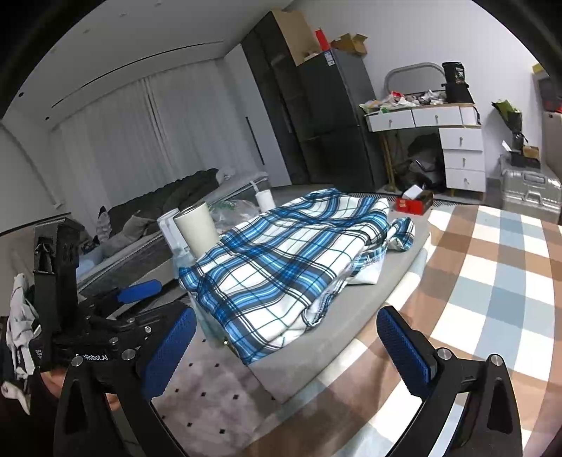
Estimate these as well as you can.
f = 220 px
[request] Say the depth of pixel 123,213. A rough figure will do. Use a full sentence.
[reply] The distance from the camera to pixel 123,213 is 1487 millimetres.
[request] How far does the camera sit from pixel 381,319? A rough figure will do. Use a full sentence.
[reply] Pixel 381,319 lies at roughly 98 millimetres from the camera.
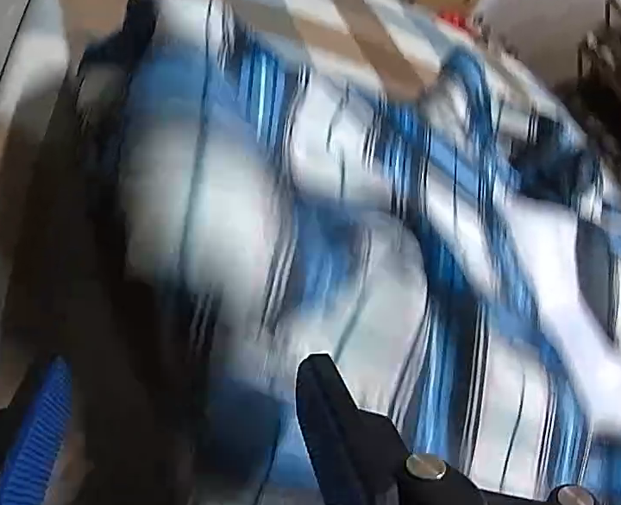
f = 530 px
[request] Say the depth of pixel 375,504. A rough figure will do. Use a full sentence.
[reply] The distance from the camera to pixel 375,504 is 73 millimetres.
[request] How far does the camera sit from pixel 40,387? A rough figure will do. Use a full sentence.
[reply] Pixel 40,387 lies at roughly 88 millimetres from the camera.
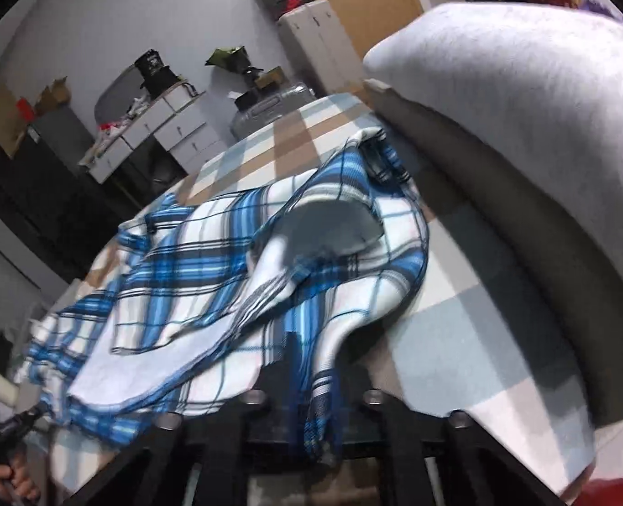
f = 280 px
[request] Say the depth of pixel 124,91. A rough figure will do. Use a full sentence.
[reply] The distance from the camera to pixel 124,91 is 1374 millimetres.
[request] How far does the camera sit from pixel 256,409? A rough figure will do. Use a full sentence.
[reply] Pixel 256,409 lies at roughly 70 millimetres from the camera.
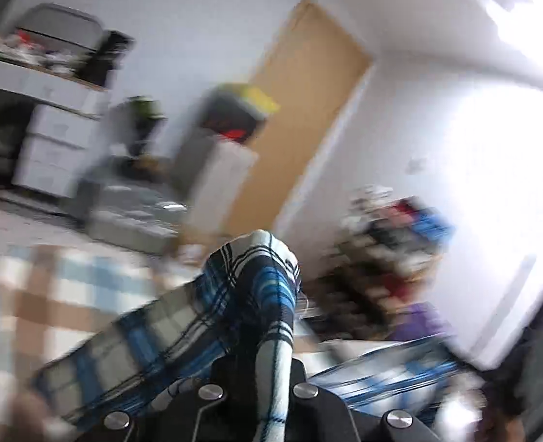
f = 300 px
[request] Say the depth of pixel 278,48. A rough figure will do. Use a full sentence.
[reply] The distance from the camera to pixel 278,48 is 1989 millimetres.
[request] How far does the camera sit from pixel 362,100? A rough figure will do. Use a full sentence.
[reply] Pixel 362,100 lies at roughly 2505 millimetres from the camera.
